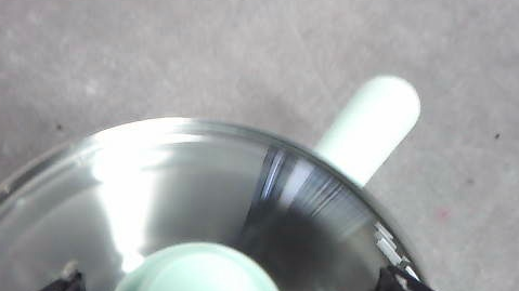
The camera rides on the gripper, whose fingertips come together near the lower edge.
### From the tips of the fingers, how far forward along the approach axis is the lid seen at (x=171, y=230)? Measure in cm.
7.4 cm.

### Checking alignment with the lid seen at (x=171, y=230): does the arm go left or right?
Left.

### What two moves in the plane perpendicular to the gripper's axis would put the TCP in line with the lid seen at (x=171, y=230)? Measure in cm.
Left by 2.6 cm, down by 2.5 cm.

